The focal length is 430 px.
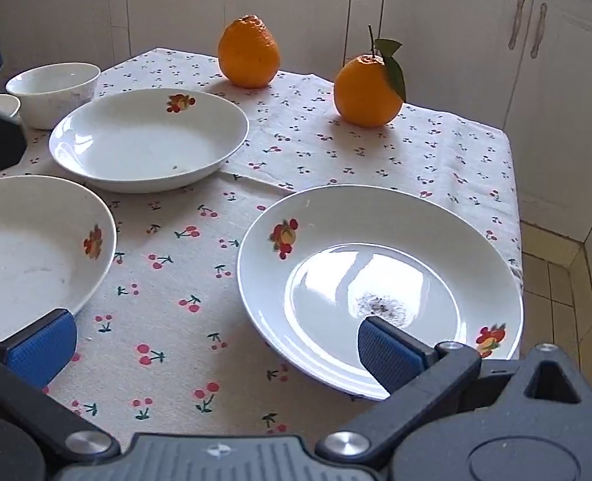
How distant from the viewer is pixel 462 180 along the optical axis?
428mm

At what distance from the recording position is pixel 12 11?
1393 millimetres

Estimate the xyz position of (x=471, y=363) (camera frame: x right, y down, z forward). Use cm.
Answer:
(3.9, 2.7, 8.7)

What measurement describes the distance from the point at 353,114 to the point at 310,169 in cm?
11.6

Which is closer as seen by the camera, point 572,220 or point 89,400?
point 89,400

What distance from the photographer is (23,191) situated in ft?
0.942

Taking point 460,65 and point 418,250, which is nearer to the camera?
point 418,250

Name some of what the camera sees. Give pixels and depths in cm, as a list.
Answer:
- crumbed plate [381, 282]: 29.1 cm

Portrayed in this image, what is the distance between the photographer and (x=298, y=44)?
1.141 m

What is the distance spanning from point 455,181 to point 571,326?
898 mm

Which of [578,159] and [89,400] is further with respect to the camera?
[578,159]

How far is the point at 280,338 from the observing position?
0.230 m

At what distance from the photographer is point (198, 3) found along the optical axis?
1158 millimetres

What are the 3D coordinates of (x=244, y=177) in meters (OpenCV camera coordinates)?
(-0.044, -0.054, 0.372)

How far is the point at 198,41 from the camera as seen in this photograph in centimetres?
123.9

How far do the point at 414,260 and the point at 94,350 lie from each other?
0.225 metres

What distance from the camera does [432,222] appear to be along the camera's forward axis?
31.3 cm

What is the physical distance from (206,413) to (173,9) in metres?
1.315
